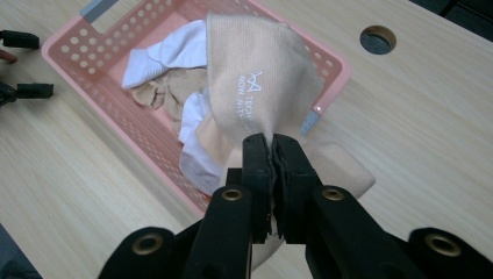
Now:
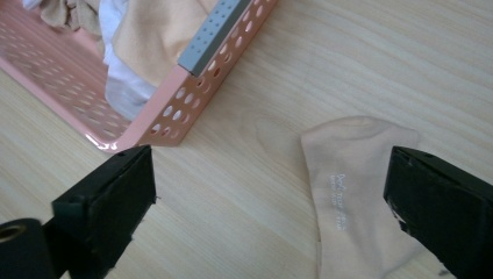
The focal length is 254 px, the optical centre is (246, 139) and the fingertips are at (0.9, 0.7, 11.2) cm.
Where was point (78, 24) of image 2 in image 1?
[160, 105]
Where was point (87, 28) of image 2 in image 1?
[170, 112]
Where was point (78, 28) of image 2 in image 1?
[158, 107]
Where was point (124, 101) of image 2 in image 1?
[191, 171]
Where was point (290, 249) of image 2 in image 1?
out of view
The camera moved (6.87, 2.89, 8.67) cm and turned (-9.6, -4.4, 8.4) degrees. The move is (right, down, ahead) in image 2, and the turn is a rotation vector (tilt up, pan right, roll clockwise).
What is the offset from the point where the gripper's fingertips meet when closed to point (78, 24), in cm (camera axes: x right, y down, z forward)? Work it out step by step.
In image 1: (160, 105)
Lens distortion: small
Corrected for the turn = (160, 105) rotated by (9.6, 4.4, -8.4) degrees = (172, 74)
Disparity in x = 172 - 78 = 94 px
Pixels from centre = 172 - 246 = -74 px
Depth = (focal length × move right - pixels from centre × move ahead) / disparity = (254 × 6.87 - (-74) × 8.67) / 94 = (1744.98 - (-641.58)) / 94 = 2386.56 / 94 = 25.4 cm
Right of the camera ≈ -17.0 cm
Down from the camera ≈ -11.5 cm
From the fingertips = (right, down, depth) - fingertips = (-17.0, -11.5, 25.4) - (0.9, 0.7, 11.2) = (-17.9, -12.2, 14.2) cm
Between the fingers? no
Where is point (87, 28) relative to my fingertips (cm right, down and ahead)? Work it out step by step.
In image 1: (170, 112)
Lens distortion: small
Corrected for the turn = (170, 112) rotated by (9.6, 4.4, -8.4) degrees = (183, 79)
Disparity in x = 183 - 87 = 96 px
Pixels from centre = 183 - 246 = -63 px
Depth = (focal length × move right - pixels from centre × move ahead) / disparity = (254 × 6.87 - (-63) × 8.67) / 96 = (1744.98 - (-546.21)) / 96 = 2291.19 / 96 = 23.9 cm
Right of the camera ≈ -15.1 cm
Down from the camera ≈ -10.6 cm
From the fingertips = (right, down, depth) - fingertips = (-15.1, -10.6, 23.9) - (0.9, 0.7, 11.2) = (-16.0, -11.3, 12.7) cm
Between the fingers? no
